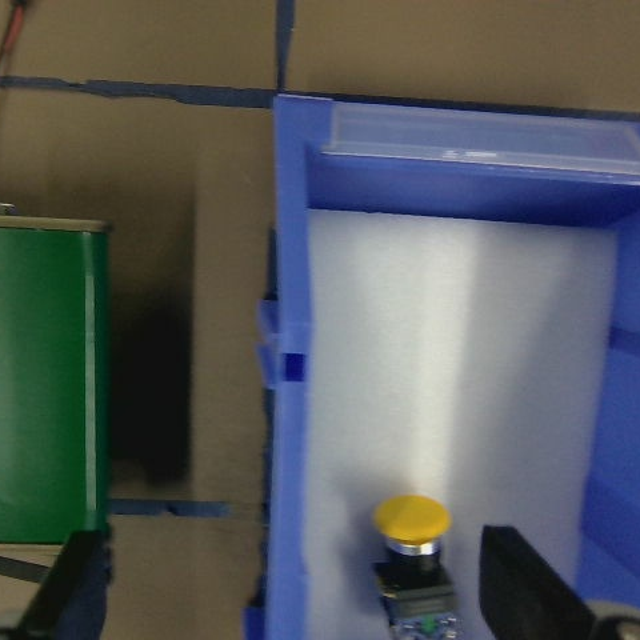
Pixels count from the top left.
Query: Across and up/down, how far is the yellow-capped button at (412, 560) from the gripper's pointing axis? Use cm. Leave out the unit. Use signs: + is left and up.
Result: -7.5, -8.3
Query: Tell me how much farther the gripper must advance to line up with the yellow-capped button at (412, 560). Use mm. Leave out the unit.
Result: 151
